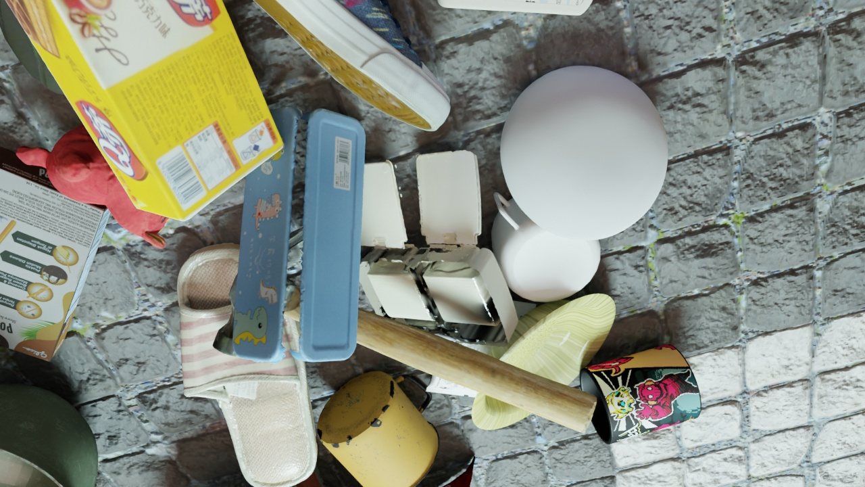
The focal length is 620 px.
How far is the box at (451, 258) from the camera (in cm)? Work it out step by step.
Edges: (456, 150), (456, 341)
Physical size ≈ 17.4 cm
Apparent size = 341 - 150 = 191 px
Distance = focal length × physical size / apparent size = 620 × 17.4 / 191 = 56.5 cm
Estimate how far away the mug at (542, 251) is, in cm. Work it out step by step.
Edges: (492, 225), (594, 276)
Physical size ≈ 10.6 cm
Apparent size = √((594 - 492)² + (276 - 225)²) = 114 px
Distance = focal length × physical size / apparent size = 620 × 10.6 / 114 = 57.6 cm
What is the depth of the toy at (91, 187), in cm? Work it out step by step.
Edges: (40, 148), (164, 248)
Physical size ≈ 13.1 cm
Apparent size = √((164 - 40)² + (248 - 148)²) = 159 px
Distance = focal length × physical size / apparent size = 620 × 13.1 / 159 = 51.1 cm
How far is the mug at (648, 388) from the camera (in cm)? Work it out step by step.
Edges: (591, 418), (699, 388)
Physical size ≈ 12.2 cm
Apparent size = √((699 - 591)² + (418 - 388)²) = 112 px
Distance = focal length × physical size / apparent size = 620 × 12.2 / 112 = 67.5 cm
